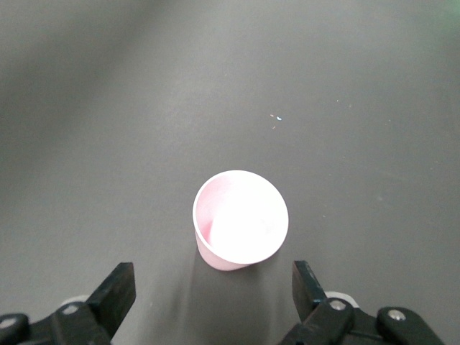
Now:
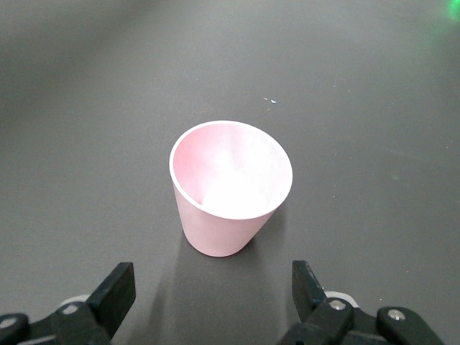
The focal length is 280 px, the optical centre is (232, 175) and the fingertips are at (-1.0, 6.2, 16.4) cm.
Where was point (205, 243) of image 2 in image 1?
[213, 262]
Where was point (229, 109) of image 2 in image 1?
[238, 127]
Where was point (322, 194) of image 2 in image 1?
[314, 214]
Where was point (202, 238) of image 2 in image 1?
[211, 260]
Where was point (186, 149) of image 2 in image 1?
[205, 193]
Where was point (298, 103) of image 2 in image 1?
[302, 121]
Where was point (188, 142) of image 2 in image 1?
[207, 189]
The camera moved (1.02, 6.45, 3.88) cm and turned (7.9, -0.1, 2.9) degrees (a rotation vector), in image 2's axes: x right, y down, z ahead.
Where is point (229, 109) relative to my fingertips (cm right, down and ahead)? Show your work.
Same point in image 1: (238, 127)
Lens distortion: small
Without the rotation = (238, 127) rotated by (-7.9, 0.1, -2.9) degrees = (237, 166)
Disparity in y = 166 - 109 = 57 px
Pixels from centre = 166 - 175 = -9 px
Depth = (focal length * move down - pixels from centre * move ahead) / disparity = (280 * 6.45 - (-9) * 3.88) / 57 = (1806 - (-34.92)) / 57 = 1840.92 / 57 = 32.3 cm
Right of the camera = (x - centre x) * depth / focal length = (229 - 232) * 32.3 / 280 = -0.3 cm
Down from the camera = (y - centre y) * depth / focal length = (109 - 175) * 32.3 / 280 = -7.6 cm
From the fingertips = (right, down, depth) - fingertips = (-0.3, -7.6, 32.3) - (-1.0, 6.2, 16.4) = (0.7, -13.8, 15.9) cm
Between the fingers? no
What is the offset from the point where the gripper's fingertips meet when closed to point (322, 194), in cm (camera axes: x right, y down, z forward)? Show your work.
Same point in image 1: (314, 214)
Lens distortion: small
Without the rotation = (314, 214) rotated by (-7.9, 0.1, -2.9) degrees = (320, 250)
Disparity in y = 250 - 194 = 56 px
Pixels from centre = 250 - 175 = 75 px
Depth = (focal length * move down - pixels from centre * move ahead) / disparity = (280 * 6.45 - 75 * 3.88) / 56 = (1806 - 291) / 56 = 1515 / 56 = 27.1 cm
Right of the camera = (x - centre x) * depth / focal length = (322 - 232) * 27.1 / 280 = 8.7 cm
Down from the camera = (y - centre y) * depth / focal length = (194 - 175) * 27.1 / 280 = 1.8 cm
From the fingertips = (right, down, depth) - fingertips = (8.7, 1.8, 27.1) - (-1.0, 6.2, 16.4) = (9.7, -4.4, 10.7) cm
Between the fingers? no
